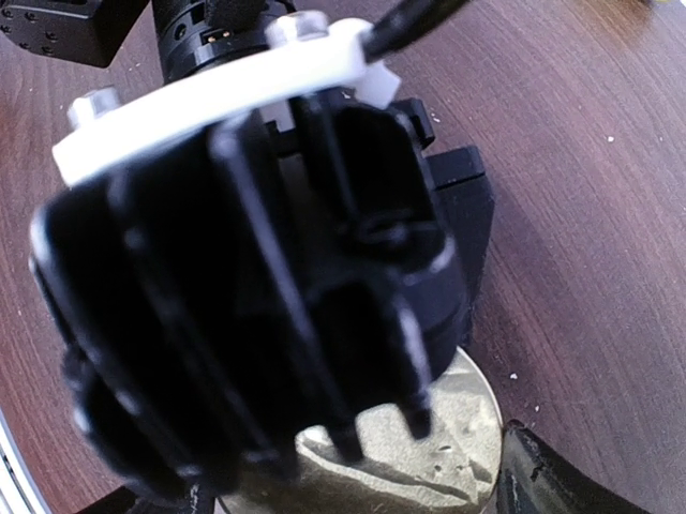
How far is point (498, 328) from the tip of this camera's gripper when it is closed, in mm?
93

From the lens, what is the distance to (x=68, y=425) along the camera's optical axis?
0.470 feet

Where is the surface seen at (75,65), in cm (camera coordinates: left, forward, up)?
(19.9, 18.8, 13.8)

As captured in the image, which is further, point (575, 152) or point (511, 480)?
point (575, 152)

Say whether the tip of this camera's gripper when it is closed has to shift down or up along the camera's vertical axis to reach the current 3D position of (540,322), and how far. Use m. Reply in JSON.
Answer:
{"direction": "up", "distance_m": 0.022}

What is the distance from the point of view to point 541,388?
14.7cm

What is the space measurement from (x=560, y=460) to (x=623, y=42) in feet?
0.962

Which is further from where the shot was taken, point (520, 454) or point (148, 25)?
point (148, 25)

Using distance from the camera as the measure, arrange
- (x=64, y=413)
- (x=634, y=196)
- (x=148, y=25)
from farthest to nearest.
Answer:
(x=148, y=25), (x=634, y=196), (x=64, y=413)

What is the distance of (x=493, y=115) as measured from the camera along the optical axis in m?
0.173

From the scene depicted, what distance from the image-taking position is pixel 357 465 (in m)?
0.082

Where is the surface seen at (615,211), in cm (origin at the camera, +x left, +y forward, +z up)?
(-14.9, 16.3, 2.4)

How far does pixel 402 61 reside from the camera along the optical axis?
0.590 ft

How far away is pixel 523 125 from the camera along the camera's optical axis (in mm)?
172

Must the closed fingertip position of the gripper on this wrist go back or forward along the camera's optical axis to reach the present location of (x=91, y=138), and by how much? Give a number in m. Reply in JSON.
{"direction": "back", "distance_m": 0.061}

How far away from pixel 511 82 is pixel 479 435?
0.602 ft

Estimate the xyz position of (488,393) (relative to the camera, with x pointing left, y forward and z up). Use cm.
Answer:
(-3.7, 8.6, -3.6)

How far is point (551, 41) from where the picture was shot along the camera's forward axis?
186mm

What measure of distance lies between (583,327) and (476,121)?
0.388 ft

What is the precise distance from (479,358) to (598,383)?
2.82 inches

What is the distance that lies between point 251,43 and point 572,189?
0.167 m

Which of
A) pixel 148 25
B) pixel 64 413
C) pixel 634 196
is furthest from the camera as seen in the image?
pixel 148 25

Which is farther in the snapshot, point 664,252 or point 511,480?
point 664,252

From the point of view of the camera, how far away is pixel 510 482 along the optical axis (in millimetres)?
79

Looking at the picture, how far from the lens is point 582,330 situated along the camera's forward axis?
5.98 inches

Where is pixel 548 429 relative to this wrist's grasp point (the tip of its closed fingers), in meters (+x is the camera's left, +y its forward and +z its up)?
(-0.095, 0.051, -0.030)

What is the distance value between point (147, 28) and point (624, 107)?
32.5 cm
